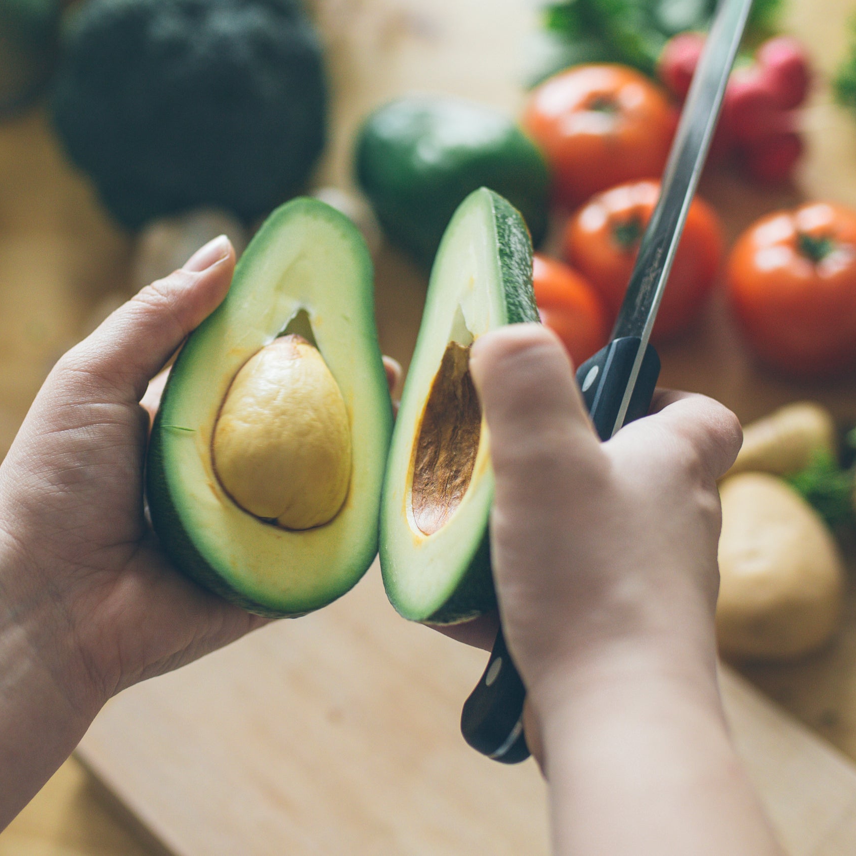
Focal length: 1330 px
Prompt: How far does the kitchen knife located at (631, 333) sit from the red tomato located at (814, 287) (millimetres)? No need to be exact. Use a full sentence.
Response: The red tomato located at (814, 287) and the kitchen knife located at (631, 333) are 191 mm apart.

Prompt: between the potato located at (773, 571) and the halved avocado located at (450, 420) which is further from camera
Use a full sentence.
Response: Of the pair the potato located at (773, 571) and the halved avocado located at (450, 420), the one farther out is the potato.

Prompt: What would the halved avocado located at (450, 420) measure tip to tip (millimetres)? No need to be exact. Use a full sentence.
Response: The longest visible dimension of the halved avocado located at (450, 420) is 128 mm.

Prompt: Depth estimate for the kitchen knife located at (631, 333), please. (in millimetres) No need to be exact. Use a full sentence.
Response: Looking through the camera, the kitchen knife located at (631, 333) is about 397 mm away.

